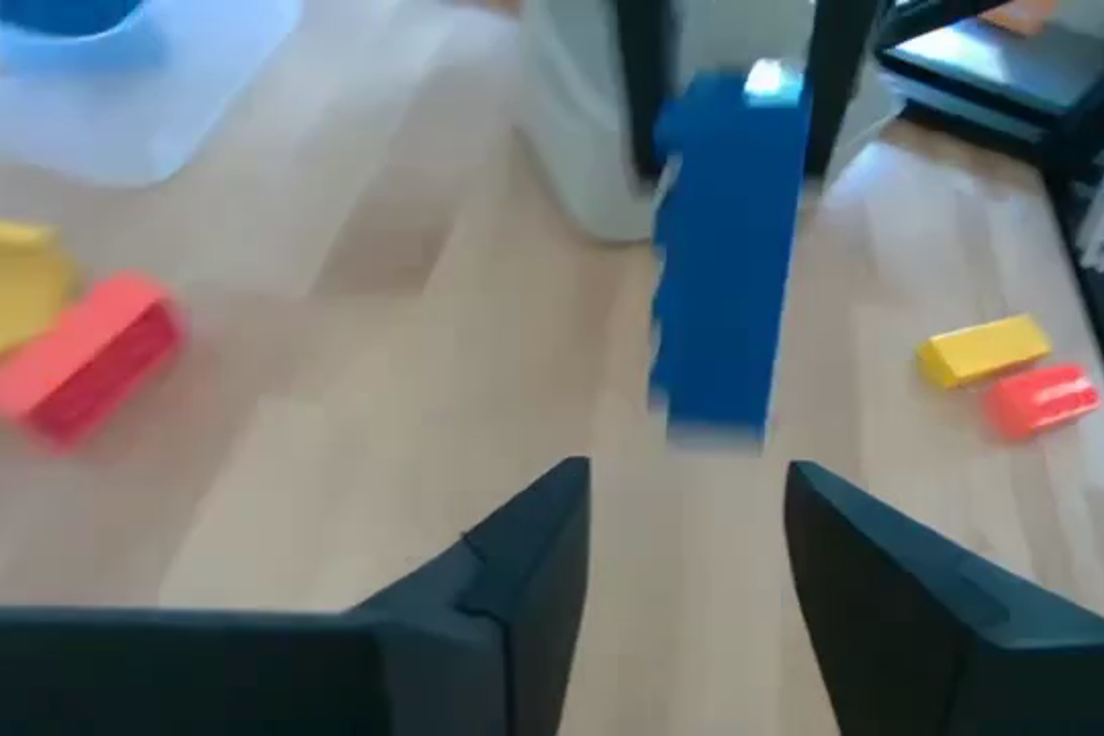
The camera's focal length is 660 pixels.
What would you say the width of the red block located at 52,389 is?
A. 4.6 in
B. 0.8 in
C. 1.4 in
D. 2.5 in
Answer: C
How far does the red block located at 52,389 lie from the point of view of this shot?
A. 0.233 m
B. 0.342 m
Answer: A
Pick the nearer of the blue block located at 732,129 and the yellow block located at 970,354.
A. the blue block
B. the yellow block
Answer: A
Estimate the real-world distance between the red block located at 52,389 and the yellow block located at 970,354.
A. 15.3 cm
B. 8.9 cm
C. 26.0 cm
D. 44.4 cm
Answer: D
